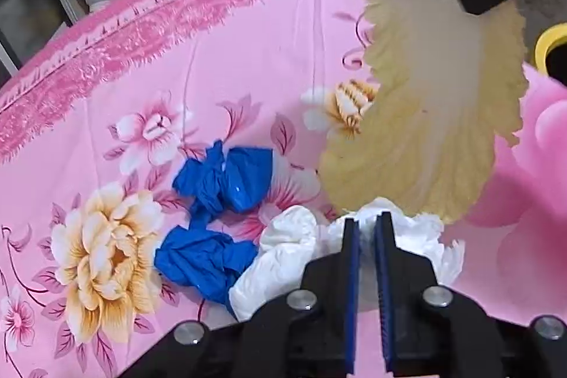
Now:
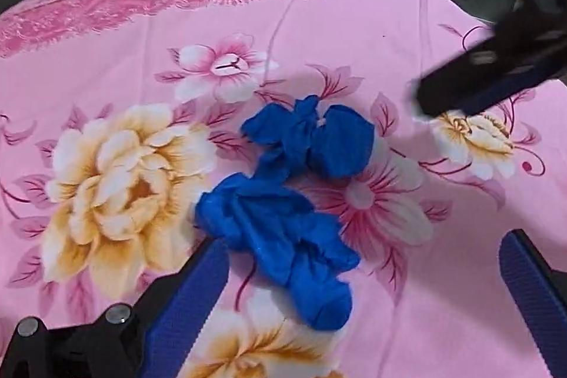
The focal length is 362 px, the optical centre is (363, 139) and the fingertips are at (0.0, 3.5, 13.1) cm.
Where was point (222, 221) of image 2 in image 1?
[169, 270]
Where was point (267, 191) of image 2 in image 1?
[194, 238]
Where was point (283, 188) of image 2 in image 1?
[206, 230]
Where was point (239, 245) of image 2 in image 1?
[186, 283]
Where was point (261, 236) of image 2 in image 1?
[198, 273]
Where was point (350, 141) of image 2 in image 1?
[247, 176]
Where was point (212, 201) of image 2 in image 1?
[160, 257]
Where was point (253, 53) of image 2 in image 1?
[172, 108]
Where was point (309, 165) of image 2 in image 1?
[223, 205]
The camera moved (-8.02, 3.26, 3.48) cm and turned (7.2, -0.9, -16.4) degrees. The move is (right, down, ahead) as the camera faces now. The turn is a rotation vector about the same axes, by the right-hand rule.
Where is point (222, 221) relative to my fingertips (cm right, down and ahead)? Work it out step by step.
Same point in image 1: (169, 270)
Lens distortion: too large to triangulate
Estimated depth ≈ 16.2 cm
Right of the camera ≈ -6.8 cm
Down from the camera ≈ 3.9 cm
From the fingertips = (right, down, depth) - fingertips = (-6.8, 3.9, 16.2) - (0.0, 3.5, 13.1) = (-6.8, 0.4, 3.1) cm
Would the fingertips close on that exact spot? no
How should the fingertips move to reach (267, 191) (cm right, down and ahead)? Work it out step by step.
Same point in image 1: (194, 238)
Lens distortion: too large to triangulate
Estimated depth ≈ 17.6 cm
Right of the camera ≈ -4.8 cm
Down from the camera ≈ 2.6 cm
From the fingertips = (right, down, depth) - fingertips = (-4.8, 2.6, 17.6) - (0.0, 3.5, 13.1) = (-4.8, -0.9, 4.5) cm
Would the fingertips close on that exact spot? no
